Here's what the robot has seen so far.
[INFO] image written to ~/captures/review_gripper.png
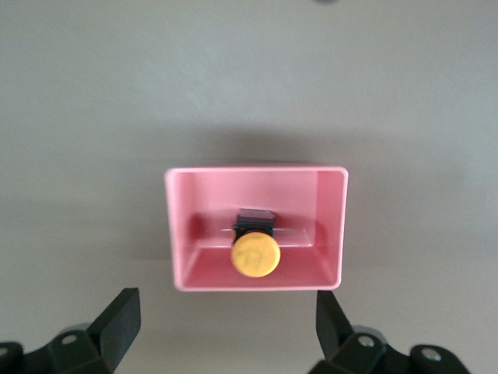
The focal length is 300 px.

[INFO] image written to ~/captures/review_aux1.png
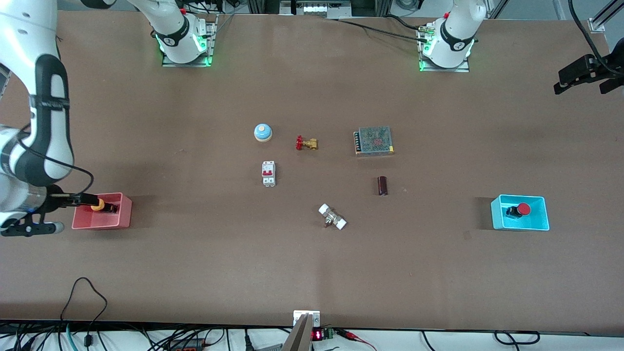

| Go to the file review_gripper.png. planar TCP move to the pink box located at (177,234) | Left 5 centimeters; up 1 centimeter |
